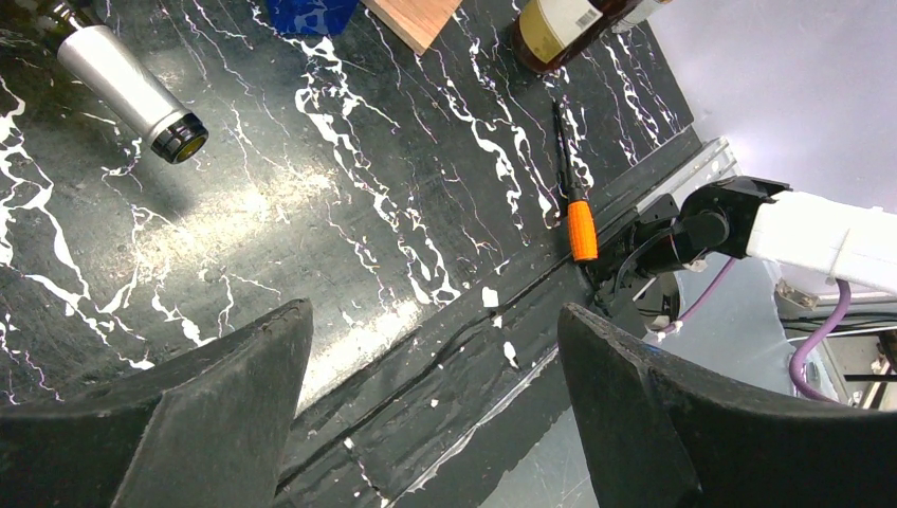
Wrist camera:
Operator: Pulled directly away from the camera, would the bottle near (107, 53) lead the way ahead of the orange-handled screwdriver near (581, 222)?
Robot: no
Operator: Which should a helper touch first if told to work through the objects from right to left in this photo, the orange-handled screwdriver near (581, 222) or the bottle near (107, 53)?
Robot: the orange-handled screwdriver
Operator: Dragging both straight at the camera, does the orange-handled screwdriver near (581, 222) reach it after the bottle near (107, 53)?
Robot: yes
Operator: If y increases upward from the bottom of the image, is the y of the orange-handled screwdriver near (581, 222) minus the y of the bottle near (107, 53) positive or negative?
Robot: negative
Operator: If you tore the picture into two strips with a vertical tear separating the orange-handled screwdriver near (581, 222) from the bottle near (107, 53), which strip would the bottle near (107, 53) be on, the left or right strip?
Robot: left
